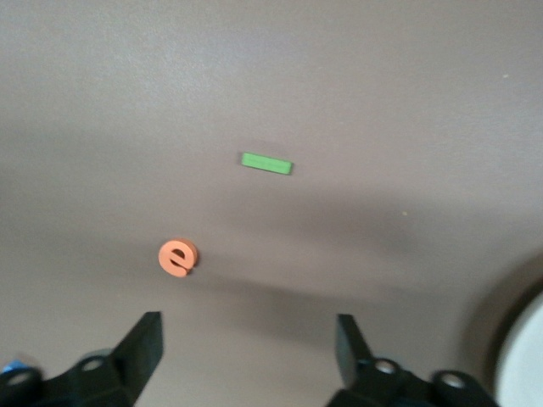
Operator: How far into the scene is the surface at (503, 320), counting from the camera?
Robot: I'd estimate 23.5 cm.
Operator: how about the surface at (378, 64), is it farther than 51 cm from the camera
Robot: No
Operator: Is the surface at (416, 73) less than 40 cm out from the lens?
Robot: Yes
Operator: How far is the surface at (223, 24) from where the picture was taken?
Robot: 20.6 cm from the camera.
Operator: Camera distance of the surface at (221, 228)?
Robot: I'd say 23.2 cm.
